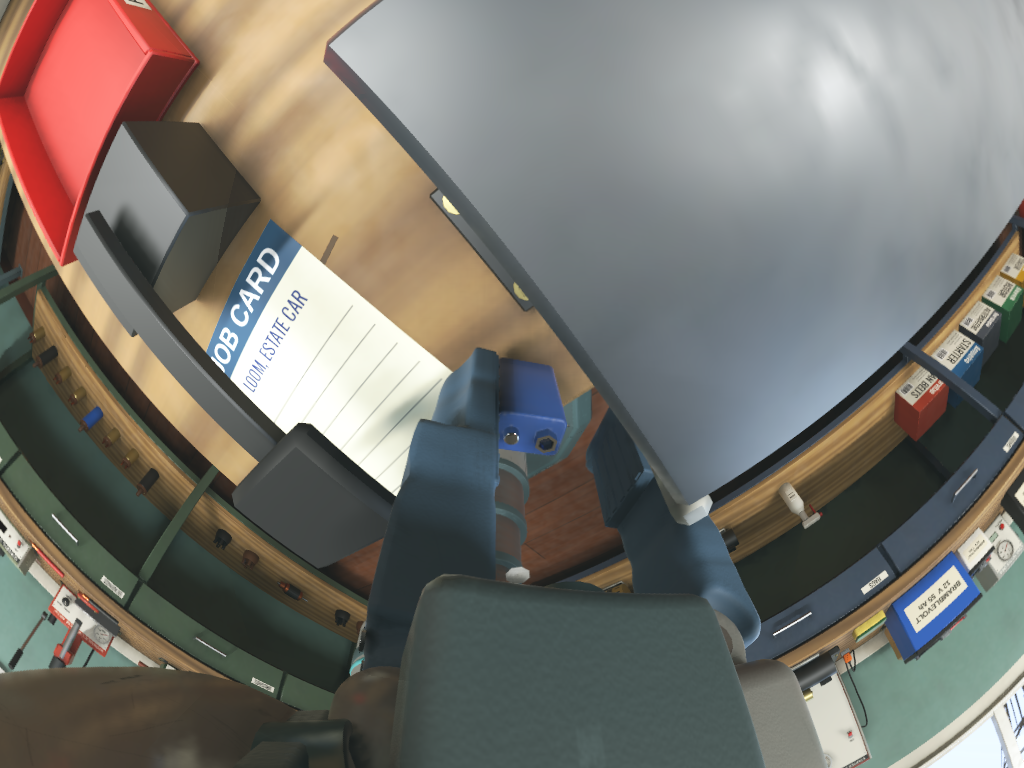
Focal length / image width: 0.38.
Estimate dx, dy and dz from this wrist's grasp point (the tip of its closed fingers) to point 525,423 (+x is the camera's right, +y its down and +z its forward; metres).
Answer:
(0.013, 0.012, -0.012)

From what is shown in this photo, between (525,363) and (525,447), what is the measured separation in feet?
0.144

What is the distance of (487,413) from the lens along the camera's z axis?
105 millimetres

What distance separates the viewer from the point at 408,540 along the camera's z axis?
2.40 inches

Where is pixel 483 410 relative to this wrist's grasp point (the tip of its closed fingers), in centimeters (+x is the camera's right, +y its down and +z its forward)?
(0.1, 0.5, -4.5)

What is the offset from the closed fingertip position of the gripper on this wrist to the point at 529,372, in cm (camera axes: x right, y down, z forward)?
(1.6, -0.7, 1.5)

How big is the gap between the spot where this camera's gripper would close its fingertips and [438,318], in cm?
4.1

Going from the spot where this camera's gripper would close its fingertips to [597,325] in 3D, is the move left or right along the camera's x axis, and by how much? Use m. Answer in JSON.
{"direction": "right", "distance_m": 0.019}

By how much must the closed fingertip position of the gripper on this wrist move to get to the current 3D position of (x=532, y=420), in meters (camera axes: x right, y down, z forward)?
(0.016, 0.011, -0.013)

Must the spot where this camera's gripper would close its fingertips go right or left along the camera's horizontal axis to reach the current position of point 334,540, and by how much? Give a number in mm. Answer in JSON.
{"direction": "left", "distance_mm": 56}

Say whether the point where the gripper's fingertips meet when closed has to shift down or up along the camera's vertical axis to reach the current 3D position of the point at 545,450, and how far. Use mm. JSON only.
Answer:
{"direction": "down", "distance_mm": 22}

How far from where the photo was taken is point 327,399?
0.598 feet

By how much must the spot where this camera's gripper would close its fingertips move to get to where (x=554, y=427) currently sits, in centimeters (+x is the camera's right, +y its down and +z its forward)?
(2.4, 1.4, -1.1)

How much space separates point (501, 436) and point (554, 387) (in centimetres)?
3.3

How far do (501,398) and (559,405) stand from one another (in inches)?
0.89

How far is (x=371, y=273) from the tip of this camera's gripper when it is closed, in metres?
0.071

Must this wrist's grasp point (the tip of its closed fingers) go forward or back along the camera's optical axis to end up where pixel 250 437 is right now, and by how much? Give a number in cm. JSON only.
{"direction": "back", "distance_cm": 3.7}

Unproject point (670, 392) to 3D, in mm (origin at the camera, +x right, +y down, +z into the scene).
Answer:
(22, 1, 50)

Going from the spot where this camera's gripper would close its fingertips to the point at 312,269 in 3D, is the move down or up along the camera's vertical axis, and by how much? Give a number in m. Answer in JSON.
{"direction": "up", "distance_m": 0.052}

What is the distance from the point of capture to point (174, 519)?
2.974 ft
